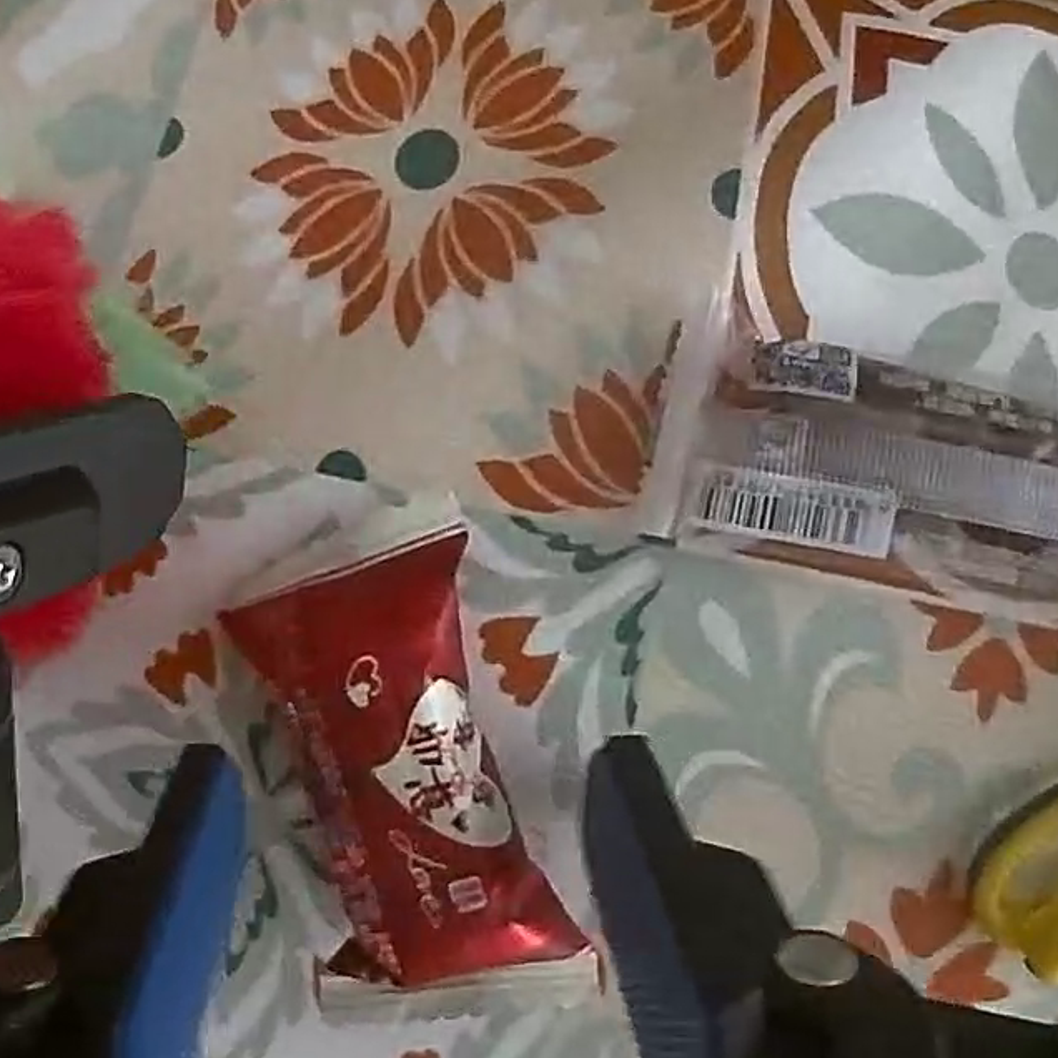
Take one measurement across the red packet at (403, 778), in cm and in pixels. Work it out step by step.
Real size ≈ 5.6 cm
Opposite edges: (338, 554), (462, 977)
Size in the image = √((462 - 338)² + (977 - 554)²) = 441 px
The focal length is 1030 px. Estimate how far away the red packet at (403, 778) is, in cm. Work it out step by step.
Distance from the camera = focal length × real size / size in the image = 1030 × 5.6 / 441 = 13.1 cm
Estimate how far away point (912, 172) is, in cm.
12.9
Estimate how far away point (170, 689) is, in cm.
14.6
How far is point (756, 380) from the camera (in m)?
0.12
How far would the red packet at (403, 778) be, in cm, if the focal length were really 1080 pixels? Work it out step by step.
Distance from the camera = focal length × real size / size in the image = 1080 × 5.6 / 441 = 13.7 cm
